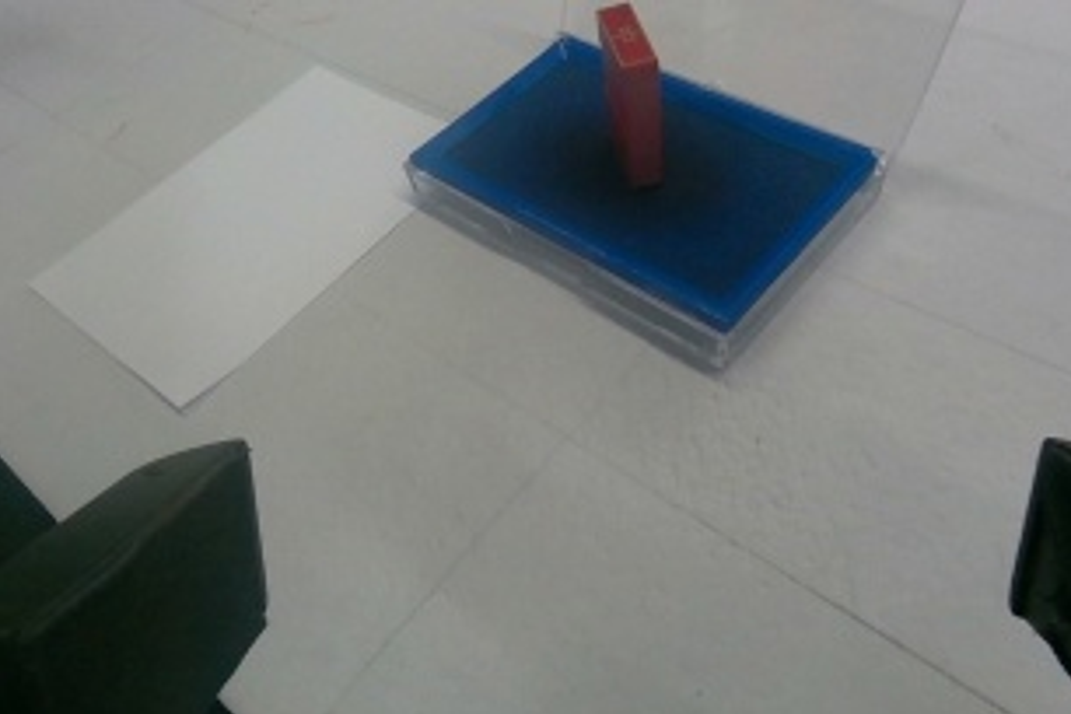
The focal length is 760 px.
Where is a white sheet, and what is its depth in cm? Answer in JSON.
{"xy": [218, 225], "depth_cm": 28.5}
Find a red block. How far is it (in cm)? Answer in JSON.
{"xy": [631, 92], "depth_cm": 21.3}
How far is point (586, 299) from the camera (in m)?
0.24
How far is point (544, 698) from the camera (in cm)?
17.7
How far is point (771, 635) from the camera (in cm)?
17.8
